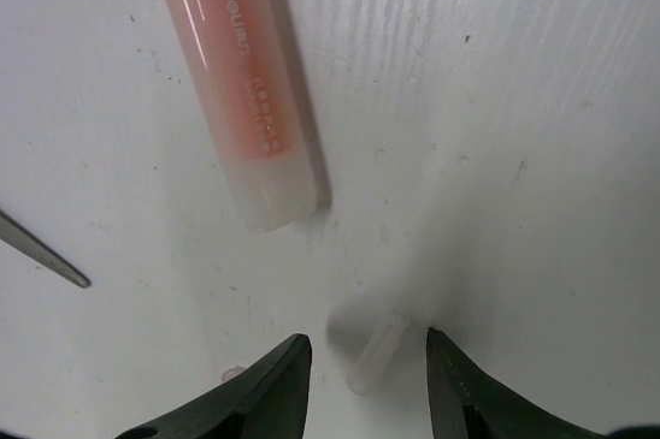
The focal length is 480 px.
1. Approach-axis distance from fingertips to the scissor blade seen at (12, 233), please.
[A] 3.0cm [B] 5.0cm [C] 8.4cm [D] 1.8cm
B
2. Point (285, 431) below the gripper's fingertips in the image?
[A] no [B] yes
B
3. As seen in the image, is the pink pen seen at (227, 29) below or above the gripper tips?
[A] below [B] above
B
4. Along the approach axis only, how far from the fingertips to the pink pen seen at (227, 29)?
2.5cm
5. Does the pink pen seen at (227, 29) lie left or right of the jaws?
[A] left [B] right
A
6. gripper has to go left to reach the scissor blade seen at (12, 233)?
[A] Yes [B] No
A
